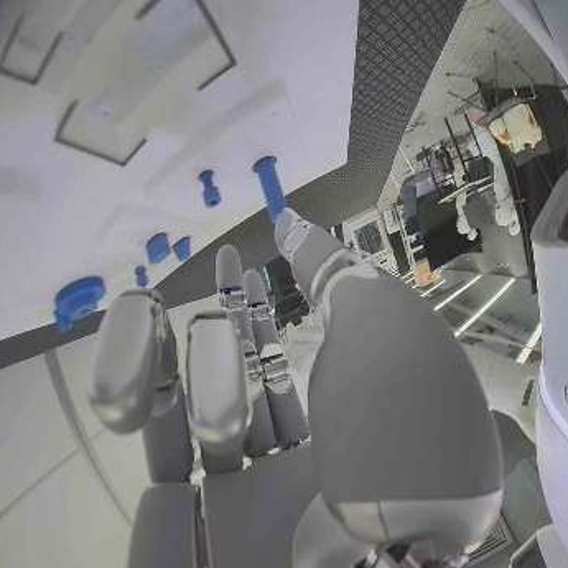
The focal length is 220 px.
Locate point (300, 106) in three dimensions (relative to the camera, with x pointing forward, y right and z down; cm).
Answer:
(13.9, 0.8, -10.1)

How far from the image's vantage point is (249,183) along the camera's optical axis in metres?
0.206

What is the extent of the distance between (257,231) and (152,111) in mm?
294

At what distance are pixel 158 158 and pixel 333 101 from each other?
4.93 inches

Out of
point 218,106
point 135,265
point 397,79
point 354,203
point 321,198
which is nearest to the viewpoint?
point 218,106

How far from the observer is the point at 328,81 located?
126 mm

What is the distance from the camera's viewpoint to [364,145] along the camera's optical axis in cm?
24.0

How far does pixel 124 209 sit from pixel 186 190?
0.163ft

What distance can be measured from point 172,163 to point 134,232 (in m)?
0.076

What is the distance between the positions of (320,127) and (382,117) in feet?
0.251

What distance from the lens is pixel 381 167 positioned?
13.11 inches

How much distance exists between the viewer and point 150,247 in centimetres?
19.7

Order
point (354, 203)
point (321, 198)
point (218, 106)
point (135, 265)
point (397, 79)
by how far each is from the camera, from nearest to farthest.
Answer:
point (218, 106) < point (397, 79) < point (135, 265) < point (321, 198) < point (354, 203)

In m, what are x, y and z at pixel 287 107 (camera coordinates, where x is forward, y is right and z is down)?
(0.136, -0.001, -0.097)

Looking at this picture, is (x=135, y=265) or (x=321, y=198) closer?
(x=135, y=265)

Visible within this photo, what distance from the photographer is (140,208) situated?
0.152m

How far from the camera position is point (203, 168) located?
0.498 ft

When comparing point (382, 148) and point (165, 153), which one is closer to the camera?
point (165, 153)

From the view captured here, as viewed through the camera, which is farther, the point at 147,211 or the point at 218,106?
the point at 147,211

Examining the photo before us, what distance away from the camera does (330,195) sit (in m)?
0.362

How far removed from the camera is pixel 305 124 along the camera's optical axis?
161 mm

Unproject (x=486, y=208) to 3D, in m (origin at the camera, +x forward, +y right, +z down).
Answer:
(1.560, 1.964, -0.679)

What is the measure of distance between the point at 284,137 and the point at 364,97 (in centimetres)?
7.6
